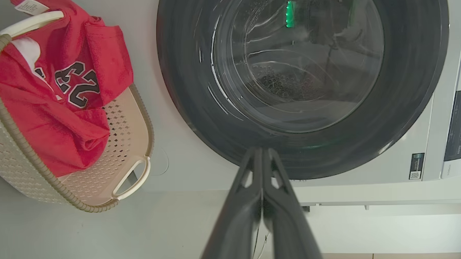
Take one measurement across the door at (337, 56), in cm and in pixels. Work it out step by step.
Real size ~ 46.3 cm
Edge pixels: (158, 56), (437, 56)
Size in pixels = 437 - 158 = 279 px
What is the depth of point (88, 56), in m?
0.406
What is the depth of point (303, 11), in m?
0.457
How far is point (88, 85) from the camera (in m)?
0.435
